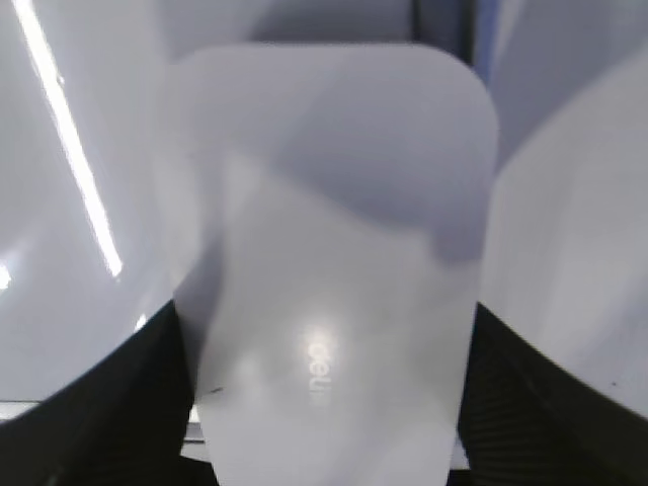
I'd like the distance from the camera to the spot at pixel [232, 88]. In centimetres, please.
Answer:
Roughly 8.3 centimetres.
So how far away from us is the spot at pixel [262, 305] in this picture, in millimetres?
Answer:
Around 99 millimetres.
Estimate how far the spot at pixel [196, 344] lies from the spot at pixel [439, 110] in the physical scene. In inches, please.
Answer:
Roughly 2.7 inches.
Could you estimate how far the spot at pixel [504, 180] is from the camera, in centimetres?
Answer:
13.6 centimetres or so.
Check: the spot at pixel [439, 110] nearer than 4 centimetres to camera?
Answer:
No
